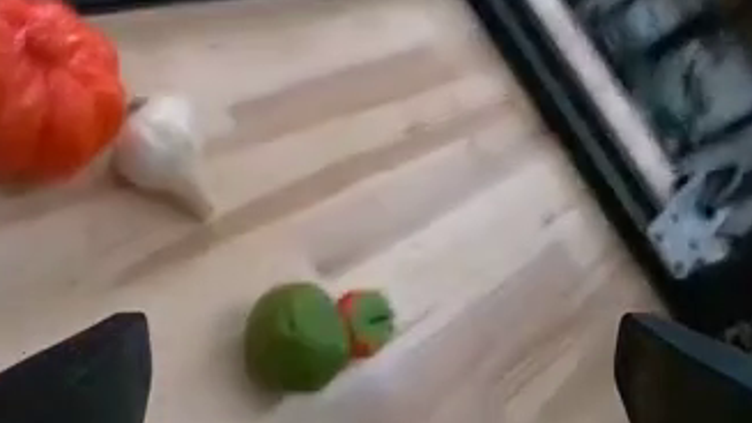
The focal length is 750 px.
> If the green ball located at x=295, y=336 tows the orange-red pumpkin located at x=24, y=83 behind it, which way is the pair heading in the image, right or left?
Right
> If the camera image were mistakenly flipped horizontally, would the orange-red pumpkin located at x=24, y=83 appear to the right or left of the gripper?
Right
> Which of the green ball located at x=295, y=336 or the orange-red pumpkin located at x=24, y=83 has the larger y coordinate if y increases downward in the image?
The green ball
